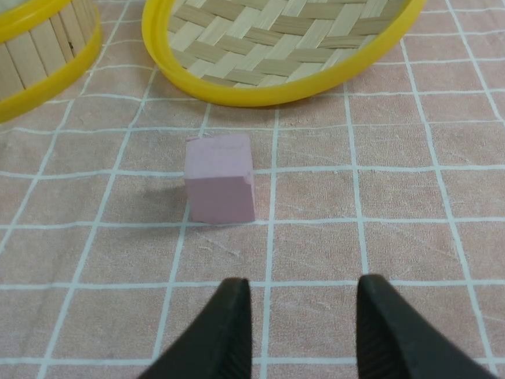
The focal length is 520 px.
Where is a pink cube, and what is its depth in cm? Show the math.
Position in the image: (218, 163)
Edges: (216, 136), (222, 223)
Span in the image = sqrt((222 - 216)^2 + (223 - 136)^2) = 87 px
Actual span ≈ 4.7 cm
Depth = focal length * actual span / span in the image = 520 * 4.7 / 87 = 28.1 cm
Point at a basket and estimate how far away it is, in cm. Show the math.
Position in the image: (265, 29)
Edges: (143, 33), (403, 33)
Span in the image = 403 - 143 = 260 px
Actual span ≈ 19.8 cm
Depth = focal length * actual span / span in the image = 520 * 19.8 / 260 = 39.6 cm
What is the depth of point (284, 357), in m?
0.227
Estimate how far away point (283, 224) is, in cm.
28.2
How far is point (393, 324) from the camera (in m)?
0.091
